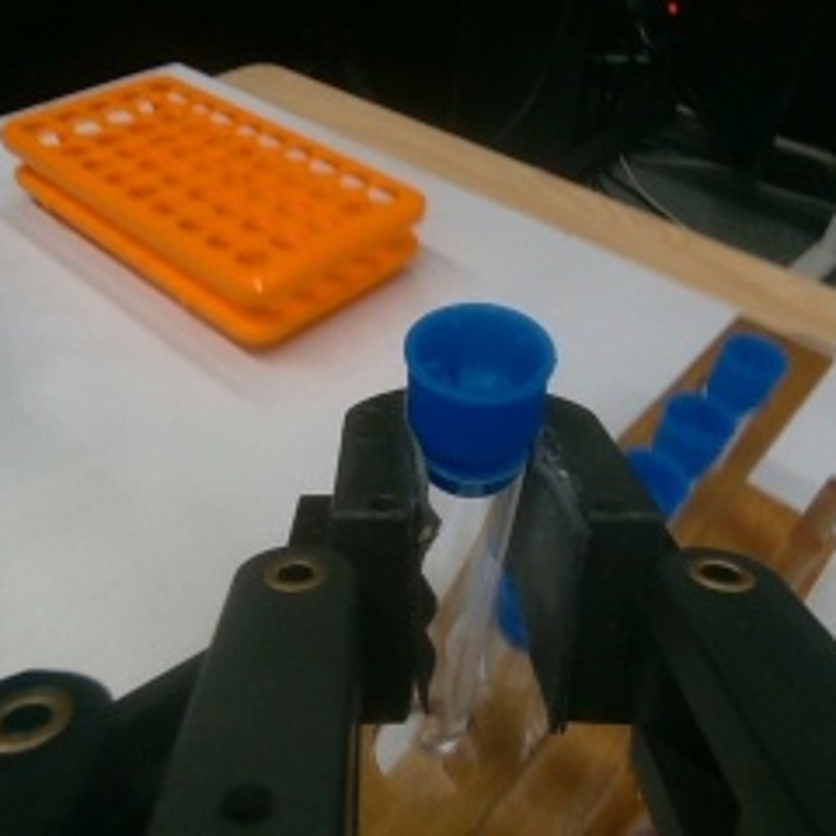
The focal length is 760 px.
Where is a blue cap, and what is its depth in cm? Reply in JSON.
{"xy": [478, 350], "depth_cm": 7.5}
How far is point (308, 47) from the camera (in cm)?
163.7
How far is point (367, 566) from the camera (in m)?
0.07
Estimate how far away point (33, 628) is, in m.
0.27
